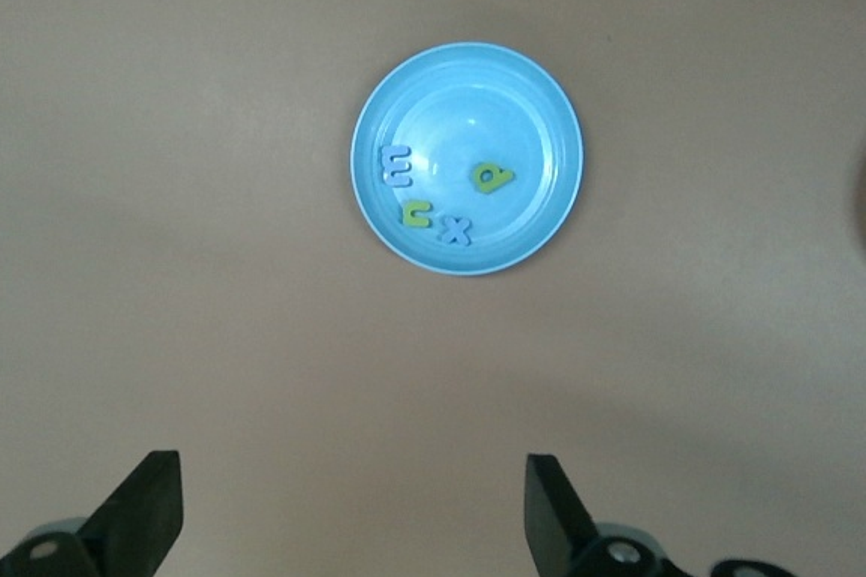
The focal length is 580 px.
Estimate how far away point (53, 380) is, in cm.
60.8
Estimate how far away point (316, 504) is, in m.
0.576
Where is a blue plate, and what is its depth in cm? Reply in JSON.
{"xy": [466, 146], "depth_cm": 52.2}
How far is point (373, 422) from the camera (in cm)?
56.1
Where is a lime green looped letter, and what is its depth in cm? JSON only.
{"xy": [490, 176], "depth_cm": 52.1}
